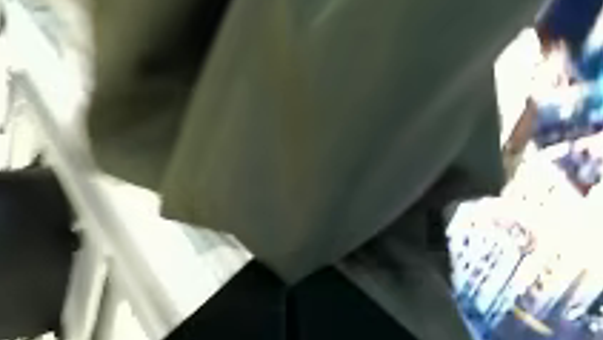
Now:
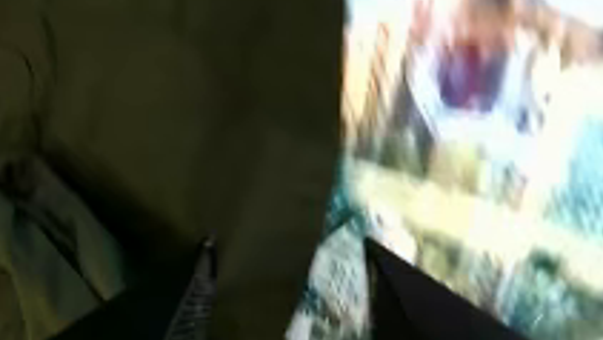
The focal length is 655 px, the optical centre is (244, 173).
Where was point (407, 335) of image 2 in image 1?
on the gripper
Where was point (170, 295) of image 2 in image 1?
on the gripper
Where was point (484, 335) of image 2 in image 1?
on the gripper
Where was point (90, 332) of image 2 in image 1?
on the gripper
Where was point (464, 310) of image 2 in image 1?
on the gripper
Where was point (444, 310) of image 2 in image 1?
on the gripper
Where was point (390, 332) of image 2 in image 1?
on the gripper
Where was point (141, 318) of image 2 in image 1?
on the gripper
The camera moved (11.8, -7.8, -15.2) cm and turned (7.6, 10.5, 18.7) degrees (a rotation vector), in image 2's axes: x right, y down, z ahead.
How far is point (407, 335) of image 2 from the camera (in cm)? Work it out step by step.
Match in image 1: it moves with the camera, so can't triangulate
Depth ≈ 14.0 cm
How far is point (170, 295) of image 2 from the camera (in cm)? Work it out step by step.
Match in image 1: it moves with the camera, so can't triangulate
Depth ≈ 13.6 cm
